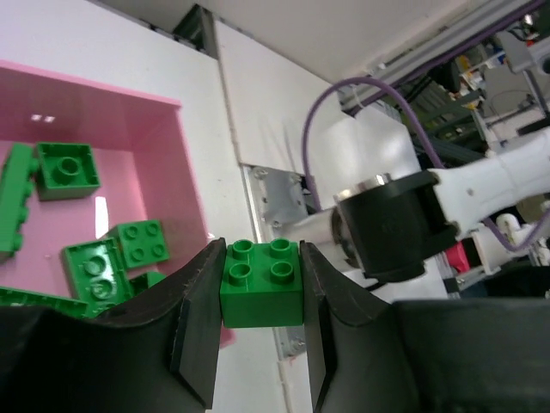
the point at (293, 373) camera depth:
32.4 cm
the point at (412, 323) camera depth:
3.5 cm
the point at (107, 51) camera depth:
29.7 cm
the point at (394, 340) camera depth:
4.0 cm
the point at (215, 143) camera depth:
35.7 cm
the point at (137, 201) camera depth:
26.6 cm
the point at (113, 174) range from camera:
25.9 cm
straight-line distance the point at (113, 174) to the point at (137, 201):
2.8 cm
